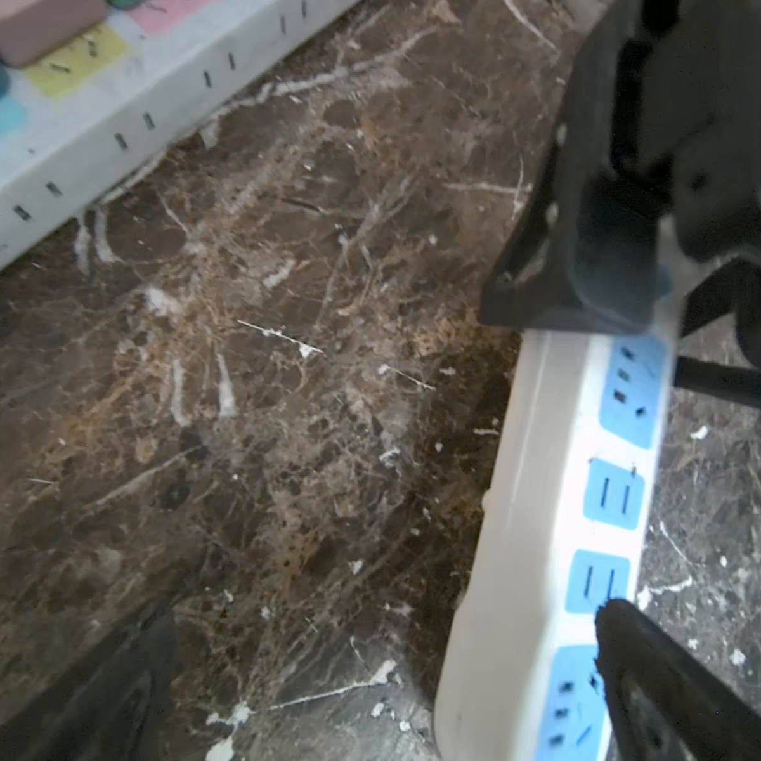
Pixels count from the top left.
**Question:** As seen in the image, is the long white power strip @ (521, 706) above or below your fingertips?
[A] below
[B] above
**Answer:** A

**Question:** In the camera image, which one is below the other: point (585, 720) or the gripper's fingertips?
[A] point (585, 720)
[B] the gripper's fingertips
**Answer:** A

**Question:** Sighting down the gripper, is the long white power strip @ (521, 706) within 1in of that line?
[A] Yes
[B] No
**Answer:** B

